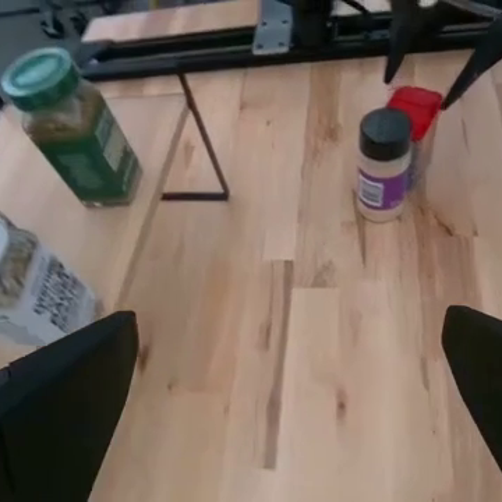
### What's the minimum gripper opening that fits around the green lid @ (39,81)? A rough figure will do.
Roughly 4 cm

